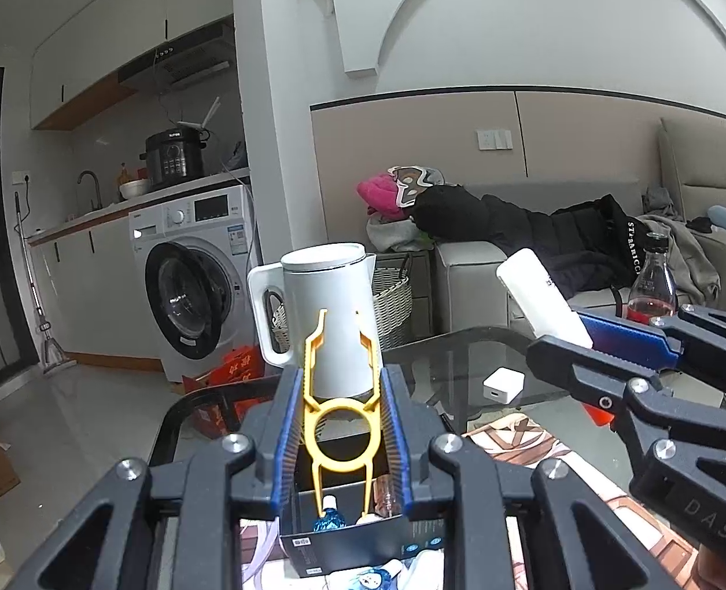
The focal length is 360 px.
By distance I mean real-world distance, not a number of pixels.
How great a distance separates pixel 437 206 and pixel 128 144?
1.973m

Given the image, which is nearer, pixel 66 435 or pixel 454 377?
pixel 454 377

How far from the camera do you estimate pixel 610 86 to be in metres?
1.353

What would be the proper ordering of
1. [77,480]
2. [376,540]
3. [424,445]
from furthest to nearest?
[77,480] > [376,540] > [424,445]

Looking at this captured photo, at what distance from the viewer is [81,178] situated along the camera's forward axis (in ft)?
5.992

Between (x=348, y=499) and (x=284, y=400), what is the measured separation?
0.984ft

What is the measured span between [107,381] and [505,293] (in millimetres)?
1970

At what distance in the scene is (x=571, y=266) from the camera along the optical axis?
104.0 centimetres

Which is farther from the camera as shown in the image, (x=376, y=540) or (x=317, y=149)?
(x=317, y=149)

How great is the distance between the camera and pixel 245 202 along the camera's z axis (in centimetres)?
122.8

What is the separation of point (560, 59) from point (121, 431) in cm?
275.0

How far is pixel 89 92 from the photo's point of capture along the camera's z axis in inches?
54.83

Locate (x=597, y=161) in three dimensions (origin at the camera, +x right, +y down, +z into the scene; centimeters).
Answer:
(123.1, -67.3, 146.1)

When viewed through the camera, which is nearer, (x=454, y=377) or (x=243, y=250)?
(x=454, y=377)

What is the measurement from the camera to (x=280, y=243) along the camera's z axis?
1.277 meters

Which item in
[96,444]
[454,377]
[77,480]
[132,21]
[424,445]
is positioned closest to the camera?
[424,445]

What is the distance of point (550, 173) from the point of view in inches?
60.52

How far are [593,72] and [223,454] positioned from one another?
7.249 ft

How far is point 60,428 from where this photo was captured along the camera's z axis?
43.27 inches

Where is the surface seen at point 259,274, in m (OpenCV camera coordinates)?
(-0.156, -0.030, 0.520)

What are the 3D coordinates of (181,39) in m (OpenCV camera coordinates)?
(-0.879, -1.260, 1.243)

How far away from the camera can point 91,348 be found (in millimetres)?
1707

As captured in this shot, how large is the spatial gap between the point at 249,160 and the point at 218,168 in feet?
2.015
